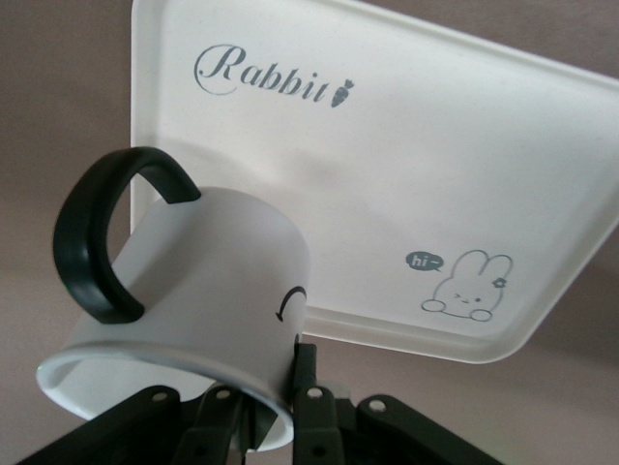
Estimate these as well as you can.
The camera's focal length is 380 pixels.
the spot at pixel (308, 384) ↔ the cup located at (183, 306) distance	1.9 inches.
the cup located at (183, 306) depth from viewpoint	4.8 inches.
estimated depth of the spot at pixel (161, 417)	4.1 inches.
